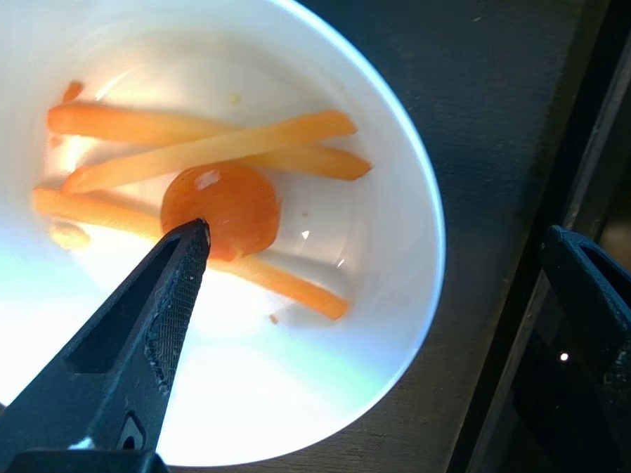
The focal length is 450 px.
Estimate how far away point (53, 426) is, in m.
0.064
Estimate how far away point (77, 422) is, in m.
0.065
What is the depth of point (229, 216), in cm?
13.2
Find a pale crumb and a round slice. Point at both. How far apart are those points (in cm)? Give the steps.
Pale crumb: pixel (71, 237), depth ≈ 13.3 cm
Round slice: pixel (220, 192), depth ≈ 13.0 cm
Offset in the image plane ≈ 4.7 cm
Depth offset = 13.3 - 13.0 = 0.3 cm
Distance = √(offset in the image plane² + depth offset²) = √(4.7² + 0.3²) = 4.7 cm
